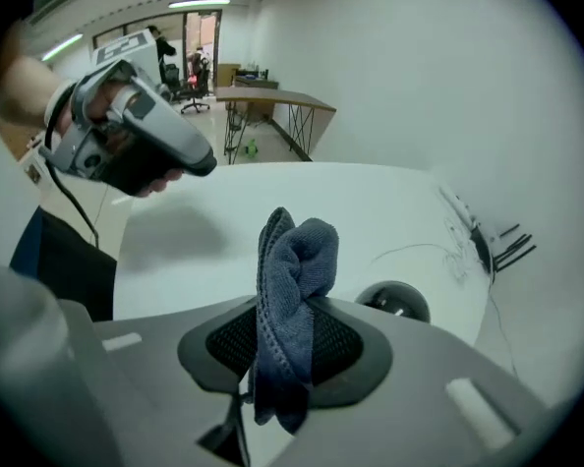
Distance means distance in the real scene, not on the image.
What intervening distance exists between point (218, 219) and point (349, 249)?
0.215 meters

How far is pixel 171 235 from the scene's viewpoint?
7.13 inches

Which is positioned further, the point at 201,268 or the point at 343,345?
the point at 201,268

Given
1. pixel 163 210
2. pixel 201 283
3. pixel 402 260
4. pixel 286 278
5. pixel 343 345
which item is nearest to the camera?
pixel 343 345

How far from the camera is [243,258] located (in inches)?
7.61

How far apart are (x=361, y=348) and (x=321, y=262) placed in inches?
2.27

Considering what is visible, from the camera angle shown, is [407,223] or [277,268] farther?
[407,223]

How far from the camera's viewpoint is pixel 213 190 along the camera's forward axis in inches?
9.31

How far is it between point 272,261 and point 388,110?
1.216 metres

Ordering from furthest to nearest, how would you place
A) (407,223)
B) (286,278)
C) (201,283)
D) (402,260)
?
(407,223), (402,260), (201,283), (286,278)

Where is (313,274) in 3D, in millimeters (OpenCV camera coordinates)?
(14, 28, 99)

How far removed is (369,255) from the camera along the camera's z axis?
0.241 metres

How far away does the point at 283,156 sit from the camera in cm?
166.8

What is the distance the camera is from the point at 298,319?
90 millimetres

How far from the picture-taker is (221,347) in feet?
0.204

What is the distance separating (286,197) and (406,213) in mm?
319

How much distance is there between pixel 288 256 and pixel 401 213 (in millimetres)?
368

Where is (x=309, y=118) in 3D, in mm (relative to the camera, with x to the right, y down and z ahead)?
(187, -1207, 1304)

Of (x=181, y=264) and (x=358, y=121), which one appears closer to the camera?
(x=181, y=264)

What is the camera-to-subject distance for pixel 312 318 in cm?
9.2

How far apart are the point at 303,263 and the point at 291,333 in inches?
1.81

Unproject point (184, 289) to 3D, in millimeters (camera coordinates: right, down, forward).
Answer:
(-131, 71, 153)

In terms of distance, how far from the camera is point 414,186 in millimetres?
442
